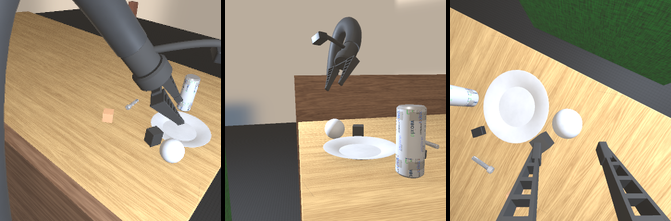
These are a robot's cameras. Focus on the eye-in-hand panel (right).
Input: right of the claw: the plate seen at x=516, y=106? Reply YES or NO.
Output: NO
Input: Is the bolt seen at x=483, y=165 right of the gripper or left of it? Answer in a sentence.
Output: In this image, the bolt seen at x=483, y=165 sits on the gripper's left.
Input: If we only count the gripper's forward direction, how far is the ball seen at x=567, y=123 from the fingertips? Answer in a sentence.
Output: The forward distance from the fingertips along the gripper's pointing direction to the ball seen at x=567, y=123 is 9.1 centimeters.
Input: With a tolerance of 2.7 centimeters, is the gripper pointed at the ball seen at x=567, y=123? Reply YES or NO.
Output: NO
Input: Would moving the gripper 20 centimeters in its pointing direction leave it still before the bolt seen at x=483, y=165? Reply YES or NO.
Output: NO
